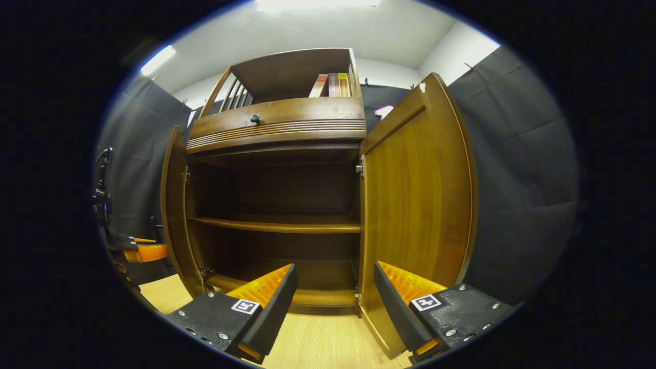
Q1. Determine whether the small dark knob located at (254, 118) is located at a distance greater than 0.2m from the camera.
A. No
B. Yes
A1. B. Yes

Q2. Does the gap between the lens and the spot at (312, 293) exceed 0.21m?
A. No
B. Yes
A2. B. Yes

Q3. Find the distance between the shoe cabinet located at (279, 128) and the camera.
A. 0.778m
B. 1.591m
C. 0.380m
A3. C. 0.380m

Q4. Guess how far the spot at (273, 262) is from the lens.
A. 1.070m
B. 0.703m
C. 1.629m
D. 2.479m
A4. B. 0.703m

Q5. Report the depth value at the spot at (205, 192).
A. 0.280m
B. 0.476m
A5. B. 0.476m

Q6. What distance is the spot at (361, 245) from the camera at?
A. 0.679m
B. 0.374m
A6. B. 0.374m

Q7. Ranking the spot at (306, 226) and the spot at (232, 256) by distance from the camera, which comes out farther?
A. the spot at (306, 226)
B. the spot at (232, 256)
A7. B. the spot at (232, 256)

